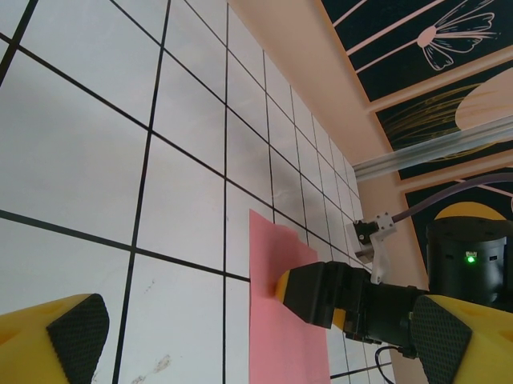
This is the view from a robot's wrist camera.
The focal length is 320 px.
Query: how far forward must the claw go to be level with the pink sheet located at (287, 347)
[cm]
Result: 16.5 cm
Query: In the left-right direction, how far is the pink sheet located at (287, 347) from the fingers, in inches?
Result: Right: 1.3 in
